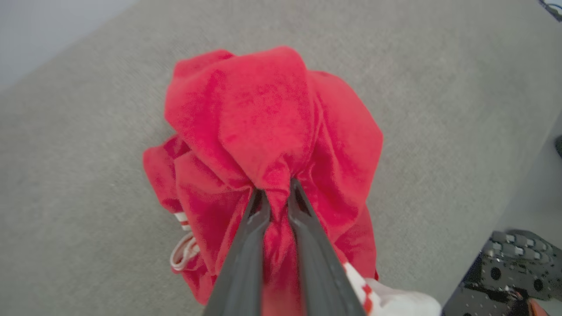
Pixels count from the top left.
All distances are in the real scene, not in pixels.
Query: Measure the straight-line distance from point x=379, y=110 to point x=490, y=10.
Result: approximately 25.7 cm
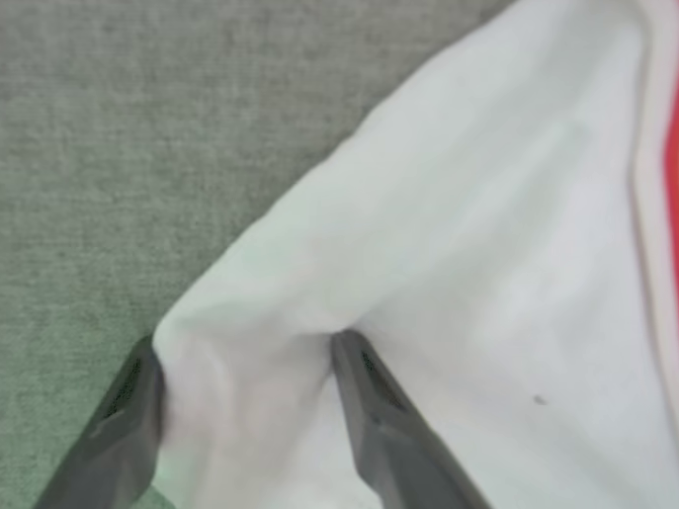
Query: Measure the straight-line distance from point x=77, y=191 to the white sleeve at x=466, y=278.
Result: approximately 7.8 cm
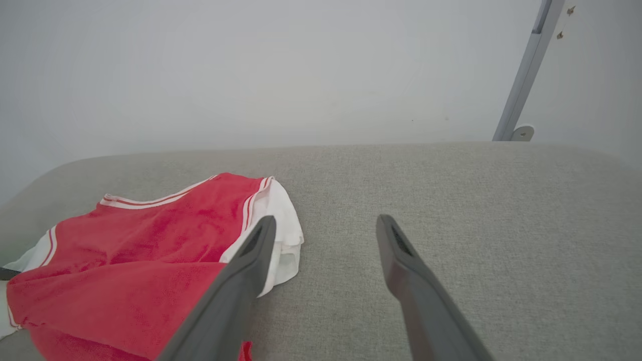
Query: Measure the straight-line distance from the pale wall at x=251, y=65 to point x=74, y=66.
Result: approximately 41.5 cm
